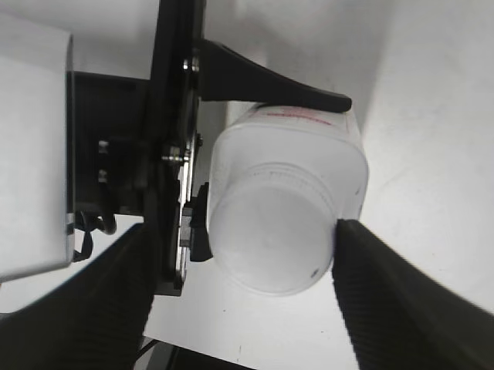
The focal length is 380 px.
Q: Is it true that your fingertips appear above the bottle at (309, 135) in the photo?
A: no
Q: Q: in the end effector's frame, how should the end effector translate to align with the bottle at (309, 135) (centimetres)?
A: right 2.4, then up 2.9
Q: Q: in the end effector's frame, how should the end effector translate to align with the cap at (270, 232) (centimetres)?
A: right 0.8, then up 0.7
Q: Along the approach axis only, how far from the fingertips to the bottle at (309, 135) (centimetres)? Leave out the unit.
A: 2.9
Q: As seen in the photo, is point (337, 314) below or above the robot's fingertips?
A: below
